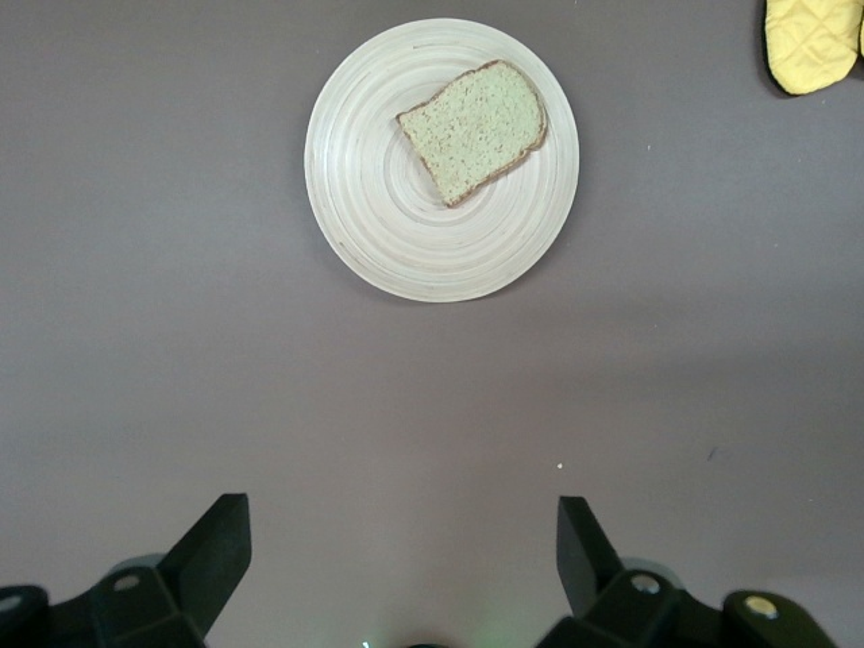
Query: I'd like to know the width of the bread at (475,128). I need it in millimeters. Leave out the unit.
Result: 141
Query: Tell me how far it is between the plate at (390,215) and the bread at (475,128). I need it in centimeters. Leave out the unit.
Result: 13.5
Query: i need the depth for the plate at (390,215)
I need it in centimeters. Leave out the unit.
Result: 60.7
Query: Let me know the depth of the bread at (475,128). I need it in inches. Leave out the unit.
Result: 22.5
